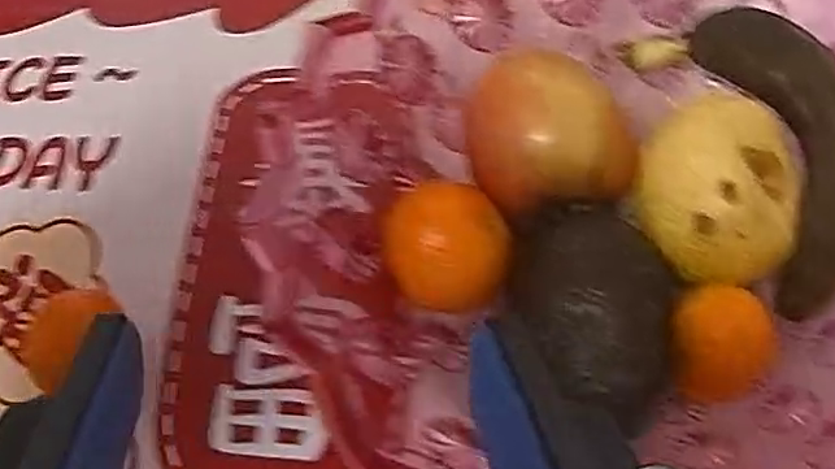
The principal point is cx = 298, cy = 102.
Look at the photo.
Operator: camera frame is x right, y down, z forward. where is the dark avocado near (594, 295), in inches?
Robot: (3.6, 2.1, 9.1)
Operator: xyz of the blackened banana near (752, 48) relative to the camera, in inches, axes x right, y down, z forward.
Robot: (7.0, -1.2, 11.0)
